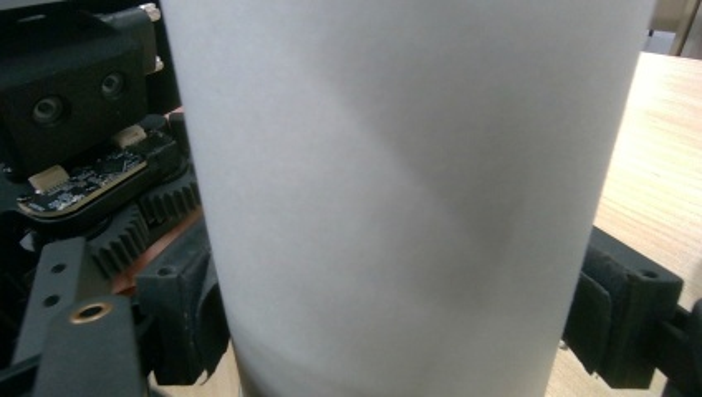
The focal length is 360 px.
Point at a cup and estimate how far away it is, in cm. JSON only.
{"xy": [398, 166], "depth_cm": 4.1}
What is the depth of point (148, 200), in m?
0.12
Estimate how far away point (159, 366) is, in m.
0.07
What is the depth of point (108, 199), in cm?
10.7
